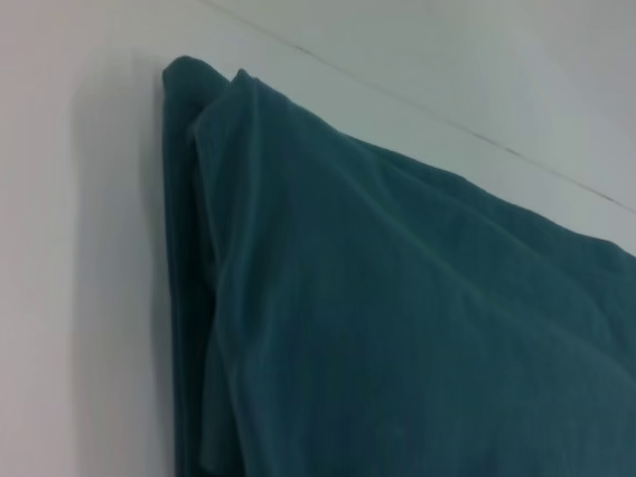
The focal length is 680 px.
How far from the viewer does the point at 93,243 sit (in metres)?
0.22

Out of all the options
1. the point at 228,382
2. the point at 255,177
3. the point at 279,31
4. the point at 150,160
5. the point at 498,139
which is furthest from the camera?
the point at 498,139

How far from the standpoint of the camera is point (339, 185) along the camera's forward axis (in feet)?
0.81

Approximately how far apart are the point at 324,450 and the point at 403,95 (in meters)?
0.27

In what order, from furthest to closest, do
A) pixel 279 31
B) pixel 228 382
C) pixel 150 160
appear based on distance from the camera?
pixel 279 31 > pixel 150 160 > pixel 228 382

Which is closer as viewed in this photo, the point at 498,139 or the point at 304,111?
the point at 304,111

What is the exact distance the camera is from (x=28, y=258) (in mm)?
201

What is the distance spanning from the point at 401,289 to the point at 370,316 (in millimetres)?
22

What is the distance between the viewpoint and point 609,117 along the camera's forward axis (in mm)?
638

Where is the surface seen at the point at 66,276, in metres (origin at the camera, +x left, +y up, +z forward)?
(0.076, -0.011, 0.206)

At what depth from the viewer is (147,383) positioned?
203 millimetres

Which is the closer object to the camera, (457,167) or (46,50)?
(46,50)

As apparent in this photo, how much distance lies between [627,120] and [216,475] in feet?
1.99

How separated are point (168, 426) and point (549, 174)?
0.36m

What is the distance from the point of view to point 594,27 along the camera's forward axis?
30.77 inches

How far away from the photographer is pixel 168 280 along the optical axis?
22.8 centimetres

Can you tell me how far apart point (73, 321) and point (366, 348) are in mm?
89

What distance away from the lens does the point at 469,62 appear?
0.50 metres

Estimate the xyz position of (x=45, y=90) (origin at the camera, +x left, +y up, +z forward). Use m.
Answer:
(0.096, 0.052, 0.241)

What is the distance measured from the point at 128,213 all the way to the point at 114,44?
84mm

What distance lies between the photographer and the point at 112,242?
223mm

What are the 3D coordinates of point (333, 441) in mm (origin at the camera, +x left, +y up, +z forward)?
(-4, -58, 194)
